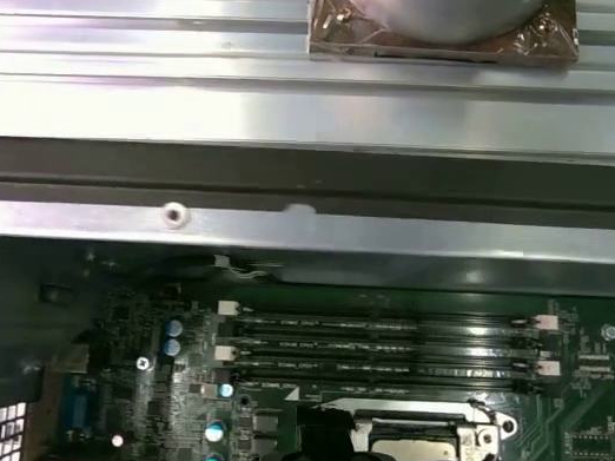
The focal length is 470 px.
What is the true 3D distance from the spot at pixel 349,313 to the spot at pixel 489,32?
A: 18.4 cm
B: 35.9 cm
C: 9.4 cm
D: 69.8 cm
A

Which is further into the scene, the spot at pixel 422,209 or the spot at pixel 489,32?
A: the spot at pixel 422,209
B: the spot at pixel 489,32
B

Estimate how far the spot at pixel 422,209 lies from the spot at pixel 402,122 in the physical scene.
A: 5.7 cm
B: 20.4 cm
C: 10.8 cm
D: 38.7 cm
B

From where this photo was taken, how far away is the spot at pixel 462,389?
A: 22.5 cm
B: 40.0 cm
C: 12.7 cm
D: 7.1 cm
A

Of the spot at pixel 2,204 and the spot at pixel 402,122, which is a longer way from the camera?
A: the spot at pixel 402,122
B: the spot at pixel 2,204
A

